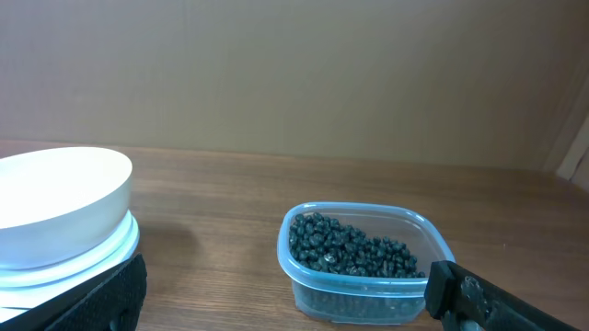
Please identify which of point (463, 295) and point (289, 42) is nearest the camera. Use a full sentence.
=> Of point (289, 42) and point (463, 295), the one nearer the lens is point (463, 295).
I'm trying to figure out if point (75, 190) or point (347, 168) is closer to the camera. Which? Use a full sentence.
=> Comparing how far point (75, 190) and point (347, 168) are from the camera, the nearer is point (75, 190).
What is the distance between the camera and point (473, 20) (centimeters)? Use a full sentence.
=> In this image, the depth of point (473, 20) is roughly 52.1 cm.
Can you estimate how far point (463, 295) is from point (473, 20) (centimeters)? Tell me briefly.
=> The estimated distance from point (463, 295) to point (473, 20) is 59.5 cm.
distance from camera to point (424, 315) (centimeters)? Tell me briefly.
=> The depth of point (424, 315) is 29.7 cm.
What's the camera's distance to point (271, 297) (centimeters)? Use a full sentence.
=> From the look of it, point (271, 297) is 31.0 cm from the camera.
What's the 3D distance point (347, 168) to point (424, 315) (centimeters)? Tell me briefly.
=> Between point (347, 168) and point (424, 315), the distance is 33.4 cm.
